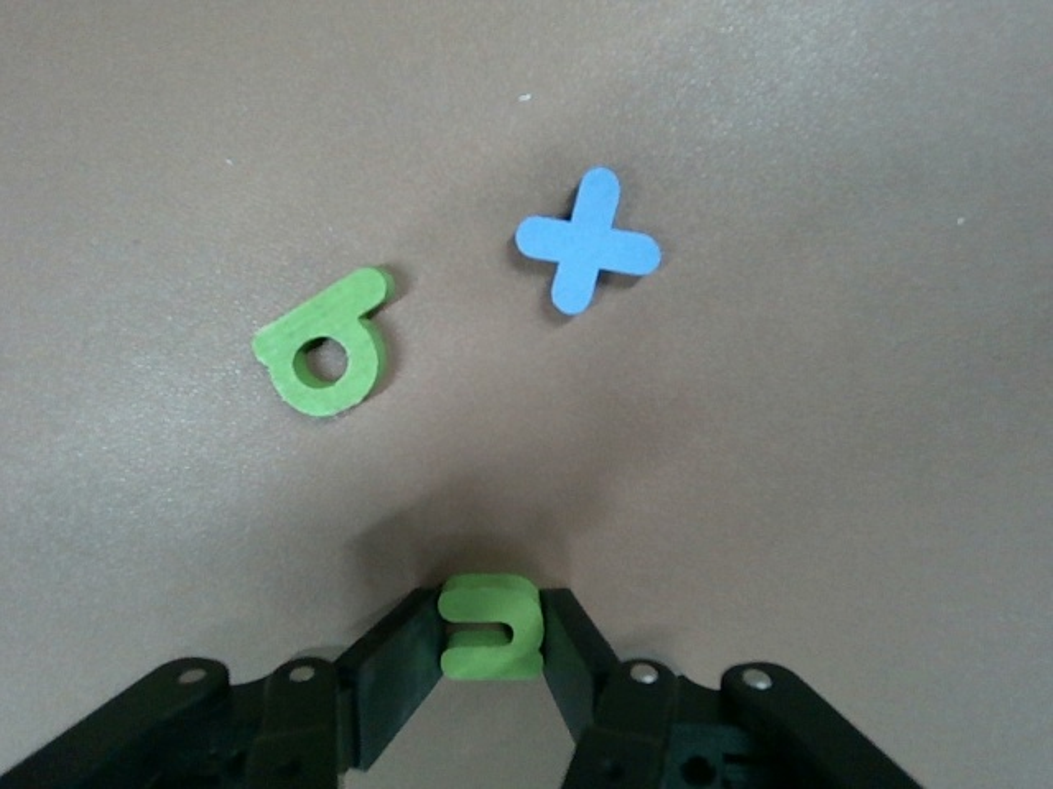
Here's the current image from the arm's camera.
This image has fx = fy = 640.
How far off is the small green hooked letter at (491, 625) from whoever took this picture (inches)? about 6 in
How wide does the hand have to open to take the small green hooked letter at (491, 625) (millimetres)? about 22 mm
